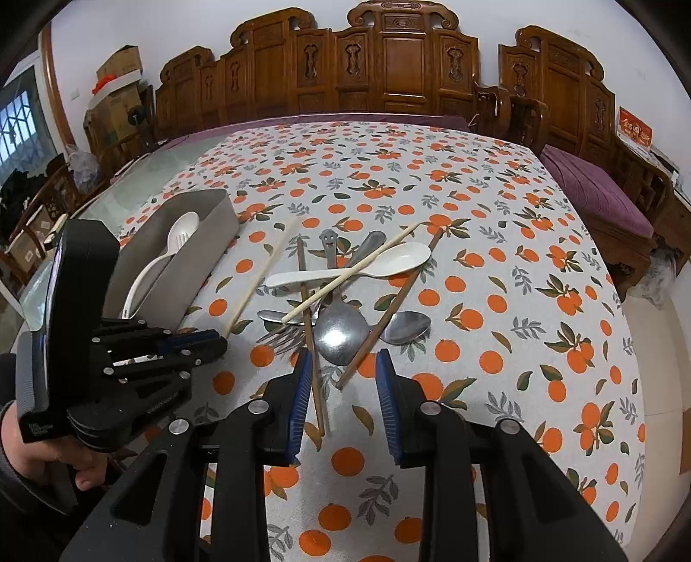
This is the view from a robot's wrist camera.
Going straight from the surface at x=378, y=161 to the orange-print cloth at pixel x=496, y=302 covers 32.0 cm.
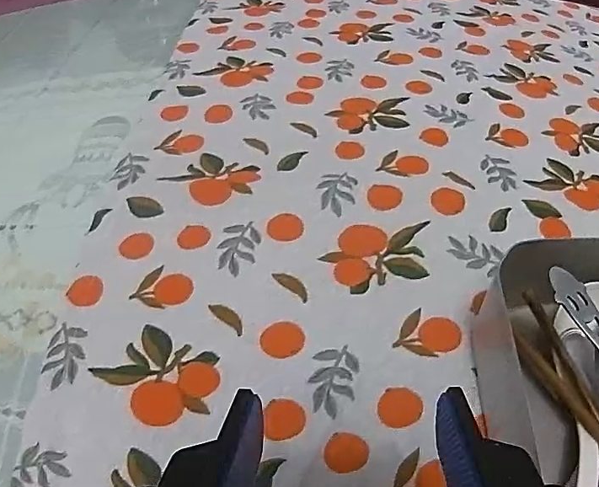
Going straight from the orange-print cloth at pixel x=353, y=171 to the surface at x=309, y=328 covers 12.0 cm.
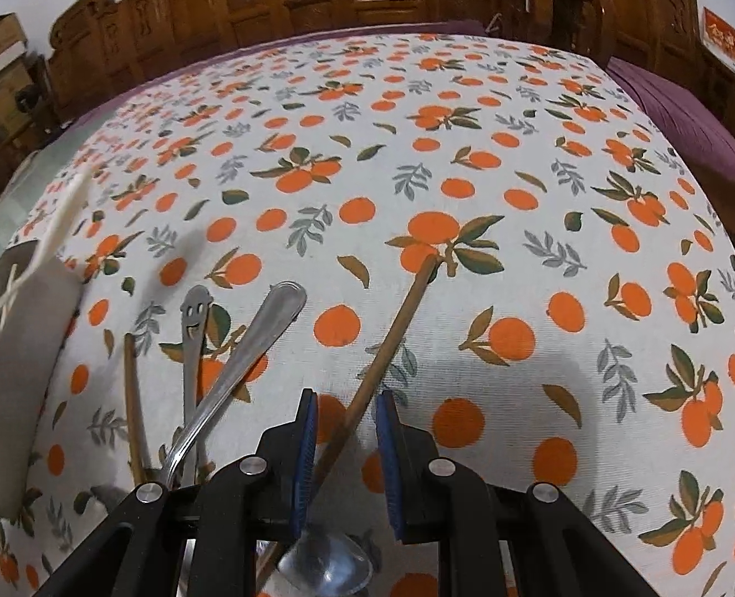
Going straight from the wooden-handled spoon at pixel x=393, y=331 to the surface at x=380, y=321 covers 0.8 cm.
